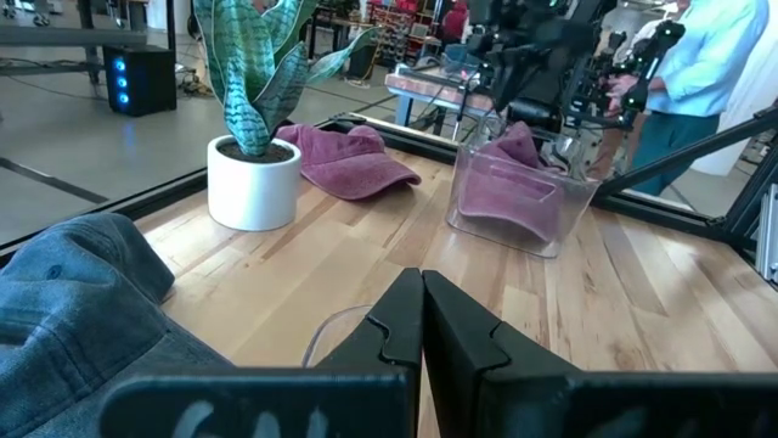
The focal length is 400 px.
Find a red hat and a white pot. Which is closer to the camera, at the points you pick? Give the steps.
Red hat: pixel (349, 166), depth: about 55.1 cm
White pot: pixel (252, 189), depth: about 39.6 cm
Comparison: 39.6 < 55.1
Closer to the camera: white pot
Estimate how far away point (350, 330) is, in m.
0.322
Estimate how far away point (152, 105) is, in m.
3.300
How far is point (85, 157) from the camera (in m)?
2.431
